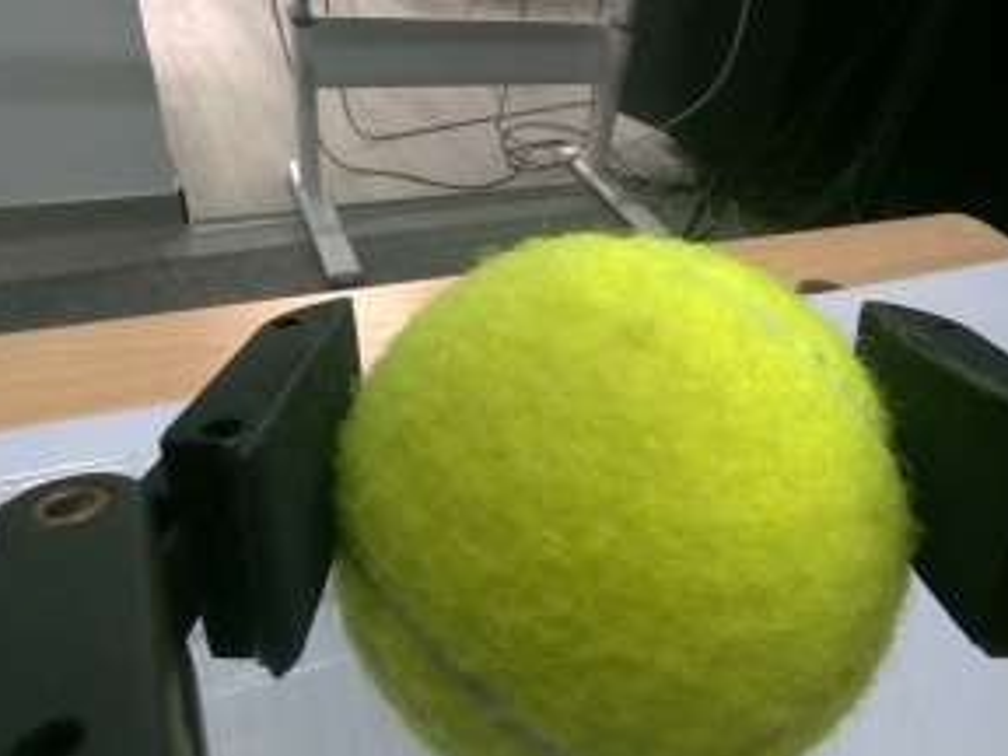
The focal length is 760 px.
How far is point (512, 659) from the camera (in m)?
0.08
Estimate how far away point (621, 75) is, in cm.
195.4
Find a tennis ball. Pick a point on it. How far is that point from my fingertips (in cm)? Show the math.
Where the fingertips would meet: at (589, 387), depth ~ 10.8 cm
Tennis ball: at (631, 533), depth ~ 7.6 cm
Ahead = object depth - fingertip depth = 7.6 - 10.8 = -3.2 cm
Right of the fingertips ~ 0.3 cm
Down from the fingertips ~ 1.6 cm
Straight-line distance = sqrt(ahead**2 + right**2 + down**2) = sqrt((-3.2)**2 + 0.3**2 + 1.6**2) = 3.6 cm
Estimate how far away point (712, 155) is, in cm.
205.2
